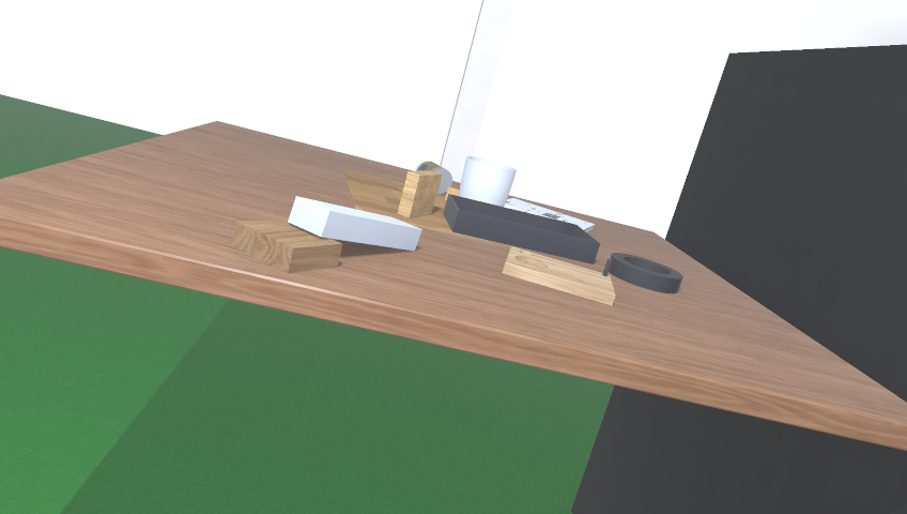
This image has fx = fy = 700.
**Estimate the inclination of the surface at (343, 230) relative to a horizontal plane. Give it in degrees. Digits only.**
90

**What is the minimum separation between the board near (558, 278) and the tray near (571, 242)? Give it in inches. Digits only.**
3

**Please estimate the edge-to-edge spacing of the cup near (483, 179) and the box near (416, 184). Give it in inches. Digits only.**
3

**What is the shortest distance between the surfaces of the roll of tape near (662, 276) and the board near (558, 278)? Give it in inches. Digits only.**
3

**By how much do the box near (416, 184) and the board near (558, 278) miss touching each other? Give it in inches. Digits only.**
7

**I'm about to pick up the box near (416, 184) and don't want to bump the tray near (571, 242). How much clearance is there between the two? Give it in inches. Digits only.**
1

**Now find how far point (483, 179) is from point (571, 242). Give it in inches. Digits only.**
8

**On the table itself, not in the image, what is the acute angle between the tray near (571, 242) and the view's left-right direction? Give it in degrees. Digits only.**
7

